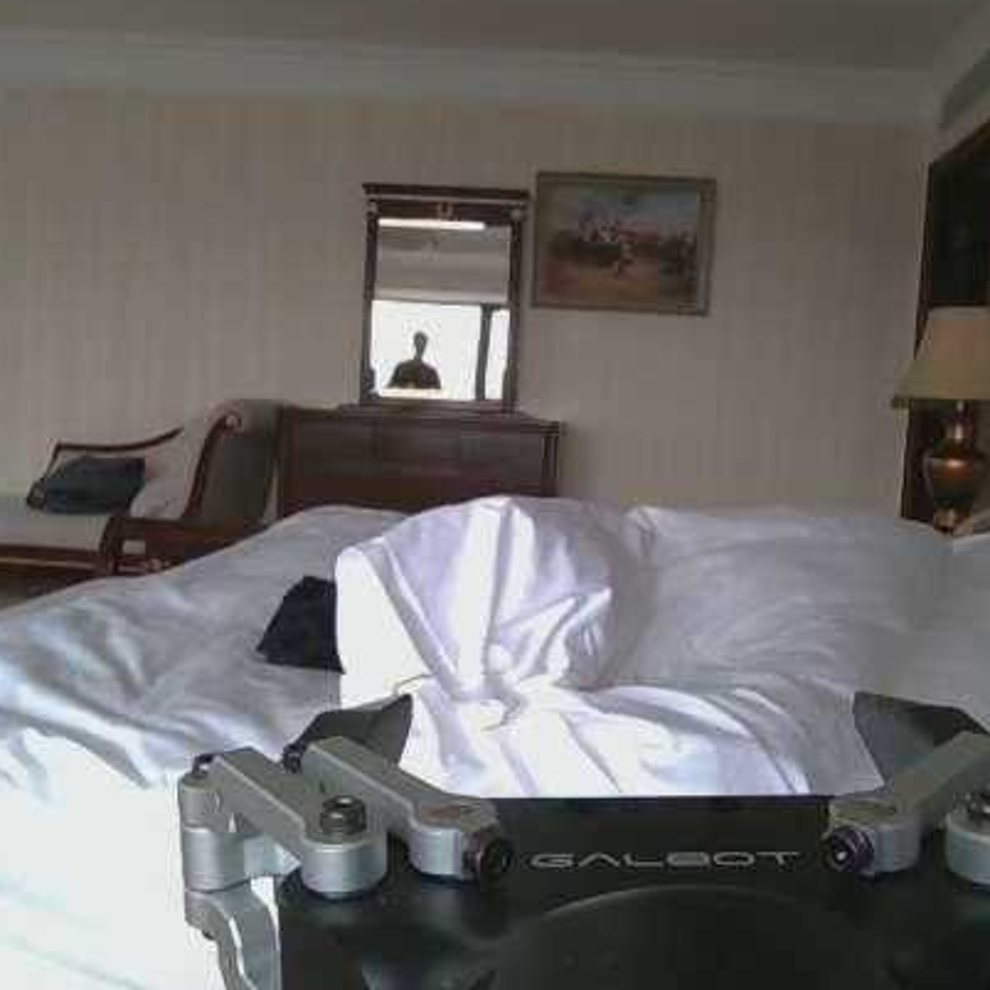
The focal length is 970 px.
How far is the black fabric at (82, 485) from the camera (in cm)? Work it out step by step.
Physical span ≈ 42.9 cm
Edges: (35, 485), (141, 485)
Span in the image = 141 − 35 = 106 px
Distance = focal length × physical span / span in the image = 970 × 42.9 / 106 = 392.6 cm
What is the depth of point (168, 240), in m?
4.46
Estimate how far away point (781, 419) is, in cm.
444.9
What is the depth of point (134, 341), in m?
4.50
